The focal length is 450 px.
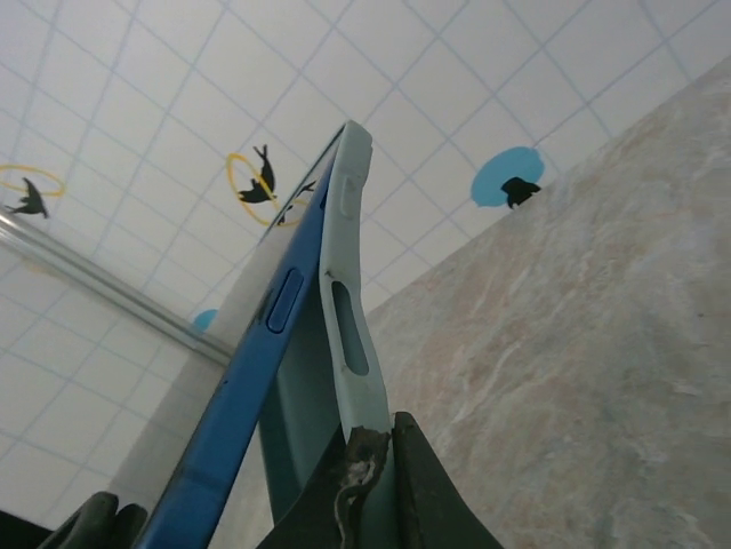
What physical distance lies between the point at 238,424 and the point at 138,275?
0.752 metres

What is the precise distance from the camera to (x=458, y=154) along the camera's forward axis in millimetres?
505

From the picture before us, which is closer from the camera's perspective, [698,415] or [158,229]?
[698,415]

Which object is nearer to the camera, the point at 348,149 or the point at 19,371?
the point at 348,149

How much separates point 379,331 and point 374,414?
52.3 cm

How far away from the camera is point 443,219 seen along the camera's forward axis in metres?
0.562

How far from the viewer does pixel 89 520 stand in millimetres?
65

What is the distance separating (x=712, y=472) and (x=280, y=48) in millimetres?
490

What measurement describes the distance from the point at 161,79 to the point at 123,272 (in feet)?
1.159

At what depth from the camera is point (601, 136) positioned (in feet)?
1.520

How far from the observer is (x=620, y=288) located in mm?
322

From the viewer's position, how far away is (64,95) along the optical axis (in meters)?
0.540

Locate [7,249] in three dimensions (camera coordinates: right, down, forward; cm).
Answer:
(-55.5, -3.9, 67.7)

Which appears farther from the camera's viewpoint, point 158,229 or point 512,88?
point 158,229

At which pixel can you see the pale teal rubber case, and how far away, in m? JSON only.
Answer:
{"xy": [352, 332], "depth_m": 0.092}

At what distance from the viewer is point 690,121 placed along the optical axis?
0.369m

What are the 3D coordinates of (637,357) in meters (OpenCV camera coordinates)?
(0.169, 0.052, 0.279)

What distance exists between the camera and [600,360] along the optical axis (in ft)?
0.983
